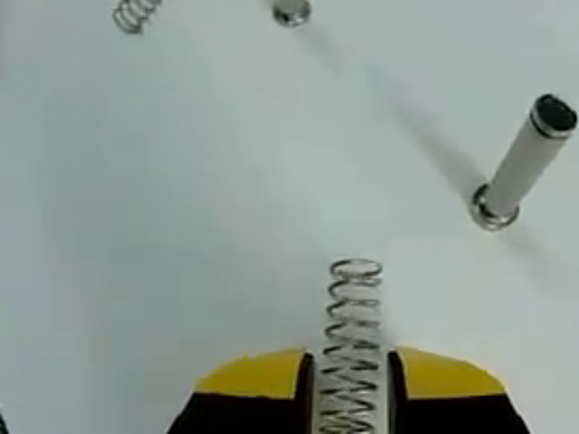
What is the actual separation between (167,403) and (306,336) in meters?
0.05

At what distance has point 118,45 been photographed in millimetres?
192

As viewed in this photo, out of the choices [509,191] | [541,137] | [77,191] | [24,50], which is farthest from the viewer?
[24,50]

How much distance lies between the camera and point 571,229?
134 millimetres

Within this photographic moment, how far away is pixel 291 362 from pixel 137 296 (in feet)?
0.21

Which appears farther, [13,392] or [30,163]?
[30,163]

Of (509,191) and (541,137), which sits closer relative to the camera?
(541,137)

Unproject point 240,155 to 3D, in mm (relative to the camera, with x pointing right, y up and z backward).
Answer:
(-18, 22, -161)

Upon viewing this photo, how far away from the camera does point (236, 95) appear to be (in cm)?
17.1

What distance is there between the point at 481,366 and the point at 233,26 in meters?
0.17

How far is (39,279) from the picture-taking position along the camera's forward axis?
15.2 cm

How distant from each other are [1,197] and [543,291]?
0.693ft

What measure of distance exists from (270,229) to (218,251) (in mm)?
18

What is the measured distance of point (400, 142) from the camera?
6.10 inches

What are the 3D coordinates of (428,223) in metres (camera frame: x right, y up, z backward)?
(0.045, -0.003, -0.142)

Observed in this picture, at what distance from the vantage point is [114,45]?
0.19 m

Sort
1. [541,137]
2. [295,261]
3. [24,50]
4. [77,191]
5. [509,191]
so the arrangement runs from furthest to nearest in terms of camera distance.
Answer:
[24,50] > [77,191] > [295,261] > [509,191] > [541,137]

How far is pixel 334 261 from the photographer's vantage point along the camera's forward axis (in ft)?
0.47

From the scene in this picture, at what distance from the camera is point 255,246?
0.482 ft

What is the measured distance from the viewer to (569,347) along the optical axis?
120 mm

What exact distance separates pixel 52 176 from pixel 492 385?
17.0cm

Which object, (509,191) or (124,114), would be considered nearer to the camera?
(509,191)

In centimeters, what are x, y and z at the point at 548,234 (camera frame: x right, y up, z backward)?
(8.6, -0.8, -13.5)
